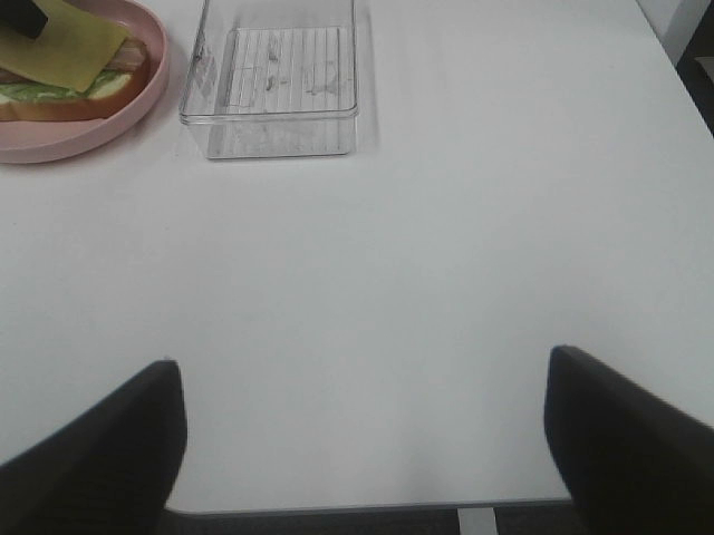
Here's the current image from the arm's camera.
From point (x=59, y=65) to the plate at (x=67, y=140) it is 8.7 centimeters.
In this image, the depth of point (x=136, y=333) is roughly 36.1 centimeters.
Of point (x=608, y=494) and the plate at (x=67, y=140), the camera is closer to point (x=608, y=494).
